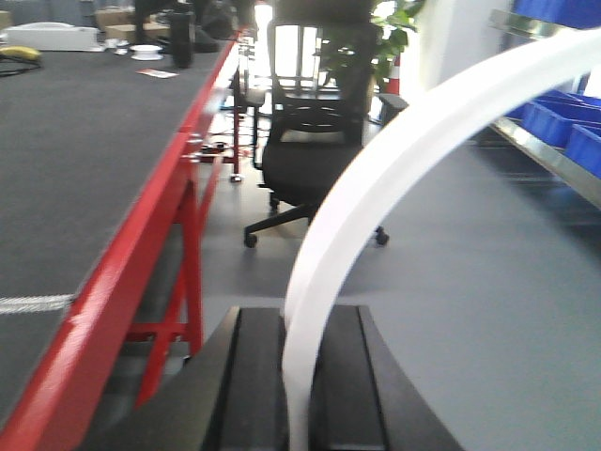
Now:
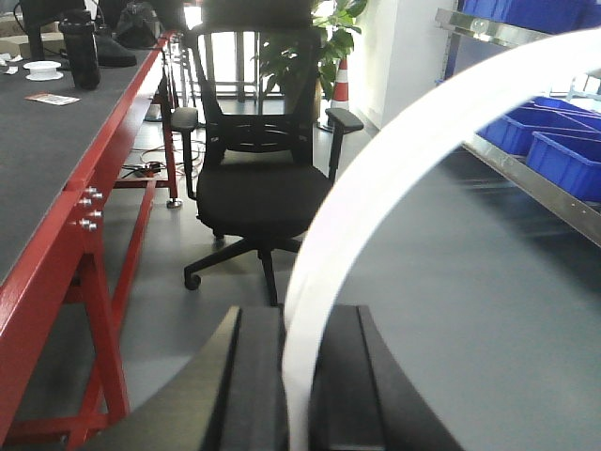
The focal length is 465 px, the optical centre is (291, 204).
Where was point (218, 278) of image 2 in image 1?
[272, 240]
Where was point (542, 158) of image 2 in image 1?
[580, 149]
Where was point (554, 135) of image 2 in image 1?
[596, 130]
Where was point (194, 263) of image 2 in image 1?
[253, 225]
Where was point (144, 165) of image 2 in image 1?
[211, 145]
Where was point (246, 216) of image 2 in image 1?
[298, 183]
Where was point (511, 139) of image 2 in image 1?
[553, 131]
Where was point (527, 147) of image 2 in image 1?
[566, 139]
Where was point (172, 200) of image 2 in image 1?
[234, 175]
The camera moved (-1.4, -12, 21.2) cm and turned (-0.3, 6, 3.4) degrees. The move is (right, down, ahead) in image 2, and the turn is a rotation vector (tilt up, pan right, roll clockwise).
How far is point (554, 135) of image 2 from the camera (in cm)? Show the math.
Same point in image 1: (596, 130)
Lens distortion: small
Corrected for the turn = (596, 130) rotated by (0.3, -6, -3.4) degrees = (526, 116)
Parallax in x = 526 - 554 = -28 px
Pixels from centre = 526 - 291 = 235 px
Depth = (focal length · move right - pixels from centre · move ahead) / parallax = (465 · (-1.4) - 235 · 21.2) / (-28) = (-651 - 4982) / (-28) = -5633 / (-28) = 201.2 cm
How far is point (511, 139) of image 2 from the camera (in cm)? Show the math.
Same point in image 1: (553, 131)
Lens distortion: small
Corrected for the turn = (553, 131) rotated by (0.3, -6, -3.4) degrees = (488, 119)
Parallax in x = 488 - 511 = -23 px
Pixels from centre = 488 - 291 = 197 px
Depth = (focal length · move right - pixels from centre · move ahead) / parallax = (465 · (-1.4) - 197 · 21.2) / (-23) = (-651 - 4176.4) / (-23) = -4827.4 / (-23) = 209.9 cm
